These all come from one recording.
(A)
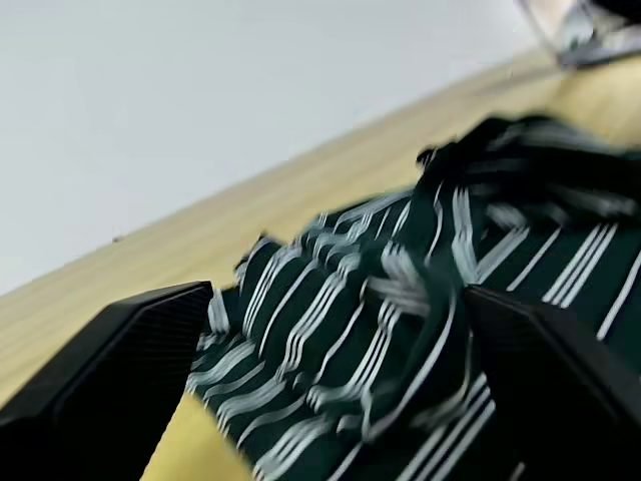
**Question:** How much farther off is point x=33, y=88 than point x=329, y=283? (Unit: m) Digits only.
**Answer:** 0.290

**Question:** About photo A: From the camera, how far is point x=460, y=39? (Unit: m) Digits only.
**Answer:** 0.820

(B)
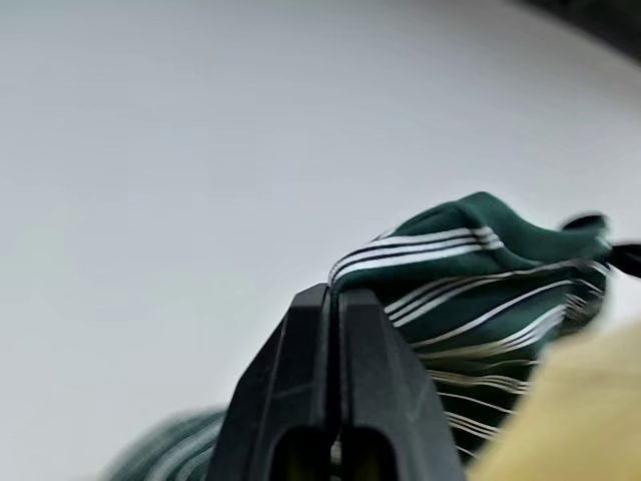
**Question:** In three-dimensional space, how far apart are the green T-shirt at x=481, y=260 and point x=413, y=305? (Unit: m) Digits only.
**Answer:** 0.030

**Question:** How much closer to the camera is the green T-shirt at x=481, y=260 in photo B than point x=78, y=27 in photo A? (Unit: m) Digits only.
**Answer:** 0.375

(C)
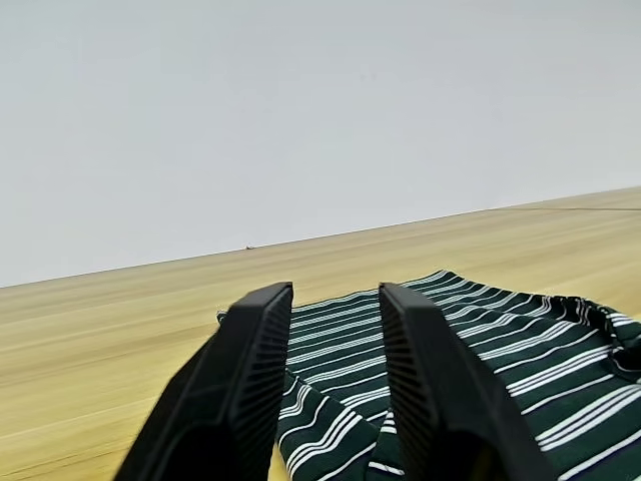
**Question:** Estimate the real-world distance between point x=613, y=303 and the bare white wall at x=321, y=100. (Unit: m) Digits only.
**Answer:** 0.582

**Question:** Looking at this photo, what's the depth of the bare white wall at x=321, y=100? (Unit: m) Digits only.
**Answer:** 0.632

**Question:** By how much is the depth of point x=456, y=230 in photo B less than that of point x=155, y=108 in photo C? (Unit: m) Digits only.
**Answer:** 0.462

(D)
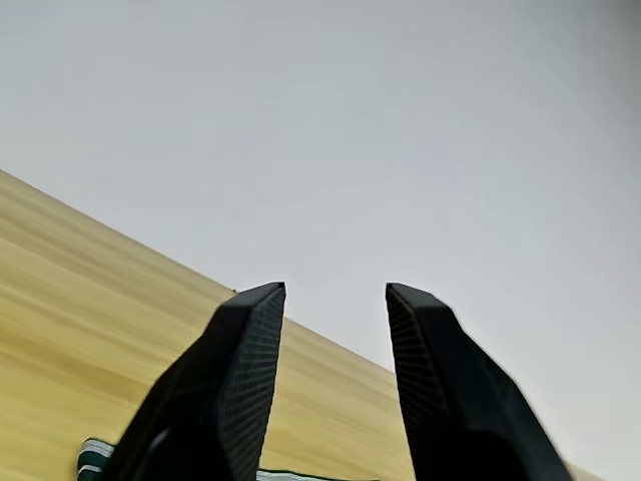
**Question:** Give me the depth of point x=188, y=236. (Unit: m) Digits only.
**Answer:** 0.554

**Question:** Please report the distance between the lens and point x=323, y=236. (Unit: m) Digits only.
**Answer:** 0.597

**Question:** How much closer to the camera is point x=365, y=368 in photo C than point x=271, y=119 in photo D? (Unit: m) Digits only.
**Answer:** 0.297

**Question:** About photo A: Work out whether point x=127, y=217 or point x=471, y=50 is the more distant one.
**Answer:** point x=471, y=50

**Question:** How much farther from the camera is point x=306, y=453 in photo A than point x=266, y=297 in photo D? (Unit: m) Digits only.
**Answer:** 0.044

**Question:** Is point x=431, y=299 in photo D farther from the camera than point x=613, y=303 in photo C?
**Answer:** no

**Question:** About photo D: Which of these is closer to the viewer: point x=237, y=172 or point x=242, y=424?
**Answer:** point x=242, y=424

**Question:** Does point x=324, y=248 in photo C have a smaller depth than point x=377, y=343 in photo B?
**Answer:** no

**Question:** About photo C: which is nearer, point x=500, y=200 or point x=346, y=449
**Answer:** point x=346, y=449

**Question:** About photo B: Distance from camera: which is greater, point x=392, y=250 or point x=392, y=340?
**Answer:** point x=392, y=250

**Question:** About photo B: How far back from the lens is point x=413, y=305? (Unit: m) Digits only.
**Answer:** 0.099

